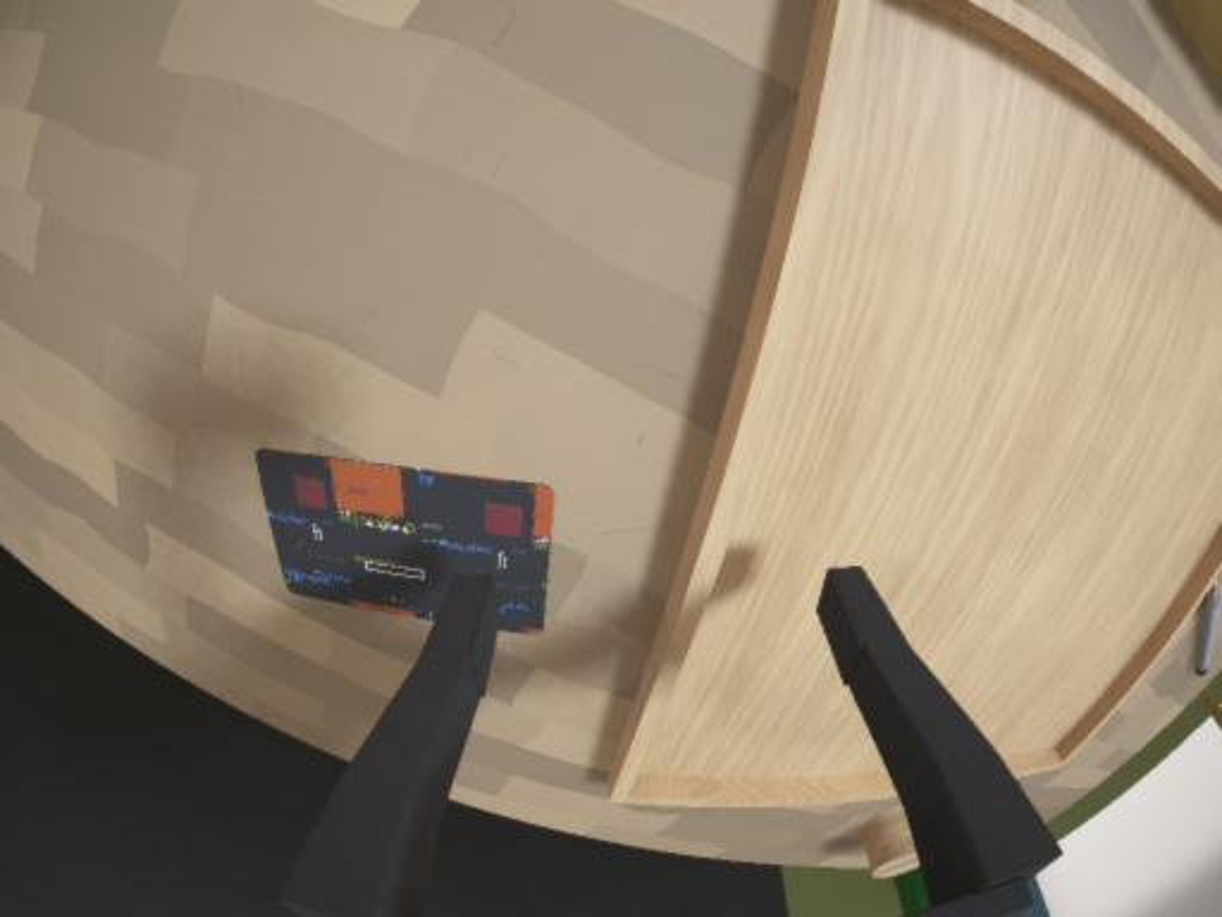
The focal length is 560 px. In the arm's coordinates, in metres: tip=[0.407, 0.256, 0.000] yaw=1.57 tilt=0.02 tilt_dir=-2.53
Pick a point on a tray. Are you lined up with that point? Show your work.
Tray: pixel (951, 411)
Going straight down, the gripper lands at: (656, 521)
Gap right in the picture ≈ 0.075 m
Gap up in the picture ≈ 0.034 m
Picture right, in the arm's axes = (cos(yaw), sin(yaw)) = (cos(1.57), sin(1.57)) = (0.001, 1.000)
Picture up, in the arm's axes = (-sin(yaw), cos(yaw)) = (-1.000, 0.001)
Move = gap right * picture right + gap up * picture up = 0.075 * (0.001, 1.000) + 0.034 * (-1.000, 0.001) = (-0.034, 0.075) m
Goal = tip + move = (0.407, 0.256) + (-0.034, 0.075) = (0.373, 0.331) m
Distance to move = sqrt((-0.034)^2 + 0.075^2) = 0.082 m
Lined up (within 0.02 m)? 0.082 >= 0.02, so no
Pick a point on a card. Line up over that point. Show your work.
Card: pixel (406, 536)
Going straight down, the gripper lands at: (656, 521)
Gap right in the picture ≈ -0.067 m
Gap up in the picture ≈ -0.005 m
Picture right, in the arm's axes = (cos(yaw), sin(yaw)) = (cos(1.57), sin(1.57)) = (0.001, 1.000)
Picture up, in the arm's axes = (-sin(yaw), cos(yaw)) = (-1.000, 0.001)
Move = gap right * picture right + gap up * picture up = -0.067 * (0.001, 1.000) + (-0.005) * (-1.000, 0.001) = (0.005, -0.067) m
Goal = tip + move = (0.407, 0.256) + (0.005, -0.067) = (0.412, 0.189) m
Distance to move = sqrt(0.005^2 + (-0.067)^2) = 0.067 m
Already lined up (within 0.02 m)? 0.067 >= 0.02, so no
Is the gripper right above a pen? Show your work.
Pen: pixel (1206, 631)
Going straight down, the gripper lands at: (656, 521)
Gap right in the picture ≈ 0.322 m
Gap up in the picture ≈ -0.089 m
Picture right, in the arm's axes = (cos(yaw), sin(yaw)) = (cos(1.57), sin(1.57)) = (0.001, 1.000)
Picture up, in the arm's axes = (-sin(yaw), cos(yaw)) = (-1.000, 0.001)
Move = gap right * picture right + gap up * picture up = 0.322 * (0.001, 1.000) + (-0.089) * (-1.000, 0.001) = (0.089, 0.322) m
Goal = tip + move = (0.407, 0.256) + (0.089, 0.322) = (0.496, 0.578) m
Distance to move = sqrt(0.089^2 + 0.322^2) = 0.334 m
Lined up (within 0.02 m)? 0.334 >= 0.02, so no
